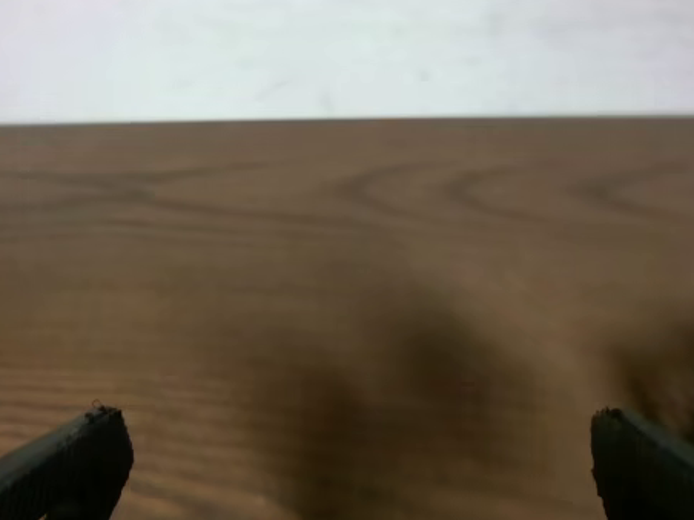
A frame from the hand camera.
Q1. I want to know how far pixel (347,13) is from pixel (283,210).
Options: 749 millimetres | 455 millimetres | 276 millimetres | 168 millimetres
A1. 168 millimetres

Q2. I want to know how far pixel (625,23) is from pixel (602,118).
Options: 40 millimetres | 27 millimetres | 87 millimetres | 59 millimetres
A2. 87 millimetres

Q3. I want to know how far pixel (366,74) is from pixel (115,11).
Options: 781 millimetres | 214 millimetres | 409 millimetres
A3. 214 millimetres

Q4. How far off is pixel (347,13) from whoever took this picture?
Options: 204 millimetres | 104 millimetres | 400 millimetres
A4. 400 millimetres

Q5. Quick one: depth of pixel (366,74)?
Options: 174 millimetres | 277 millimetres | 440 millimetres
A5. 440 millimetres

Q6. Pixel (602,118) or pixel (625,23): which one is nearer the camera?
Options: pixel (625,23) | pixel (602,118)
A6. pixel (625,23)

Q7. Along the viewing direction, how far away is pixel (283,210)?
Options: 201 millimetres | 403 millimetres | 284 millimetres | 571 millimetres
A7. 403 millimetres

